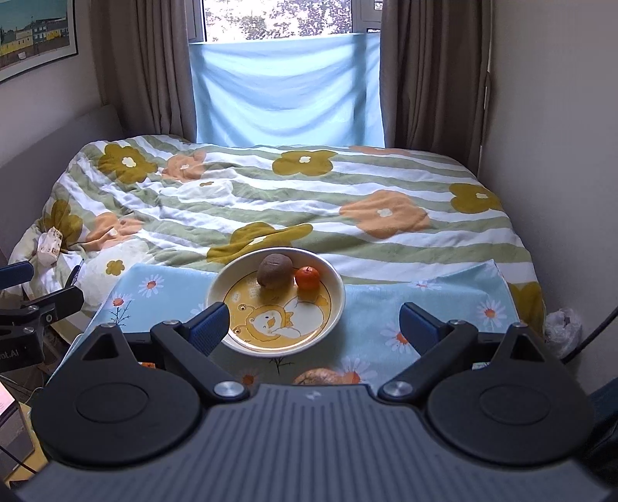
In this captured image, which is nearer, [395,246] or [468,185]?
[395,246]

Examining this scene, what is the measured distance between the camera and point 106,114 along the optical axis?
1287 mm

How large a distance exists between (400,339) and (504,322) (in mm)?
172

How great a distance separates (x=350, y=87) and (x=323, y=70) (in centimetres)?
17.5

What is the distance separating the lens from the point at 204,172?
3.943ft

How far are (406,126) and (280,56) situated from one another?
2.589ft

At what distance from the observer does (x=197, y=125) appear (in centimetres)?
163.0

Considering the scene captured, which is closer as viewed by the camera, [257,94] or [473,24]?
[473,24]

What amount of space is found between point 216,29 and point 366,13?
2.799ft

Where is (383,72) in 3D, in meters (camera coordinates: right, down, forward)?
(0.356, -0.816, 1.228)

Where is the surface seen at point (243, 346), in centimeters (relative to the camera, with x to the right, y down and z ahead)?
(-8.7, 14.0, 34.4)

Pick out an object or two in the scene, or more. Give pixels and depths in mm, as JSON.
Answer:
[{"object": "small orange fruit", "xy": [308, 277], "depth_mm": 421}, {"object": "flowered cloth", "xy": [444, 304], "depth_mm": 402}, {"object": "bed", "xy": [347, 193], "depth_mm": 1014}, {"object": "brownish round fruit", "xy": [322, 376], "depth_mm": 268}, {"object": "brown fruit", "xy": [274, 271], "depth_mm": 424}, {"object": "bowl", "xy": [335, 309], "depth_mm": 385}]

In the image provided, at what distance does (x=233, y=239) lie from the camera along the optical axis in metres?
0.86

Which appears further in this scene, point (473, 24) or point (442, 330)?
point (473, 24)

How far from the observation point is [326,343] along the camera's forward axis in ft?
1.20

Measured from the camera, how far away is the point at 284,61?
136.3cm

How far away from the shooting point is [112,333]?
0.07m

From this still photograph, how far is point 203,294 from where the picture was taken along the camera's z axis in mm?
438
